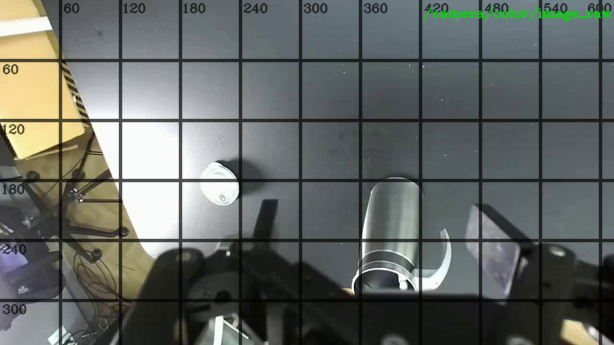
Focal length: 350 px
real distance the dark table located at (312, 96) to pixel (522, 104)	12.7 inches
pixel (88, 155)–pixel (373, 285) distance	66.4 inches
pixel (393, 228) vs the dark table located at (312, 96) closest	Pixel (393, 228)
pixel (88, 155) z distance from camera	66.5 inches
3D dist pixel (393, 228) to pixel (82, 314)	119.3 inches
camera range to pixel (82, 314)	106.1 inches
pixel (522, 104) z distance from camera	20.4 inches
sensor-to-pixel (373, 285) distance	18.6 inches
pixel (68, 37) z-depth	27.2 inches
